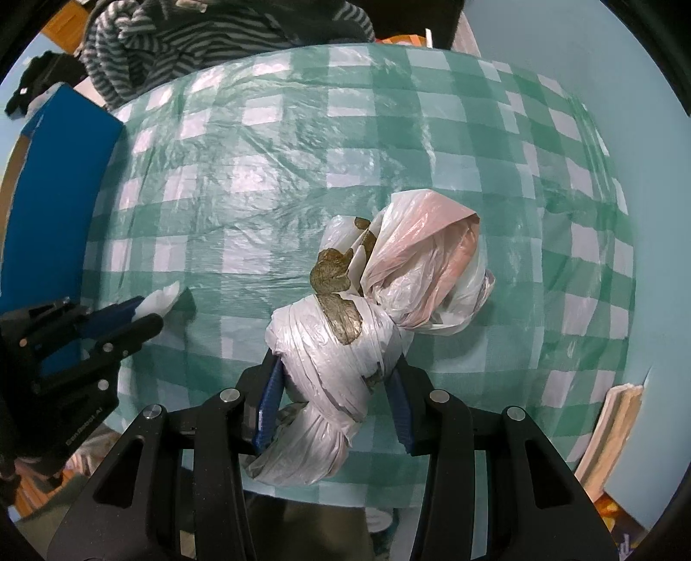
**Question:** Work out how far point (292, 115) is from the camera's viewpoint. (Unit: millimetres) Tell me briefly.
**Answer:** Depth: 173 millimetres.

**Question:** Find the distance between point (353, 256) and point (475, 379). (Unit: millimetres) Tell me briefly.
**Answer:** 119 millimetres

**Question:** At what distance from the camera does point (322, 222) appear (millimetres)? Tell me briefly.
**Answer:** Roughly 165 millimetres.

**Question:** So is point (353, 256) further from the camera than 200 millimetres, would you say? Answer yes or no.
**Answer:** No

**Question:** Depth reading at point (475, 379) (millimetres)? Tell me briefly.
**Answer:** I'd estimate 146 millimetres.

**Question:** What distance separates point (472, 181) from the camera (millimetres)? Tell me briefly.
**Answer:** About 154 millimetres.

**Question:** how far away is point (423, 236) from the camera in this shot
(Unit: millimetres) Tell me briefly.
**Answer:** I'd estimate 92 millimetres.

**Question:** Estimate the distance from the camera to point (252, 196). (Unit: millimetres) Tell me briefly.
**Answer:** Looks like 172 millimetres.

